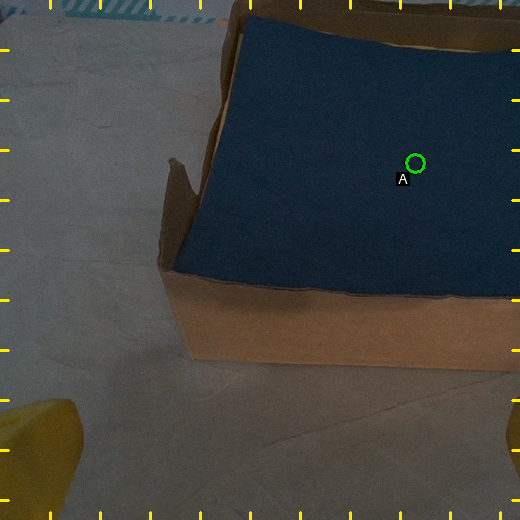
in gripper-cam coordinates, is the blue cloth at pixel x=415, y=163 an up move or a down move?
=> up
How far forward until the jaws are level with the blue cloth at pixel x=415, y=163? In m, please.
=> approx. 0.129 m
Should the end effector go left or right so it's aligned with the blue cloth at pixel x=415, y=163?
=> right
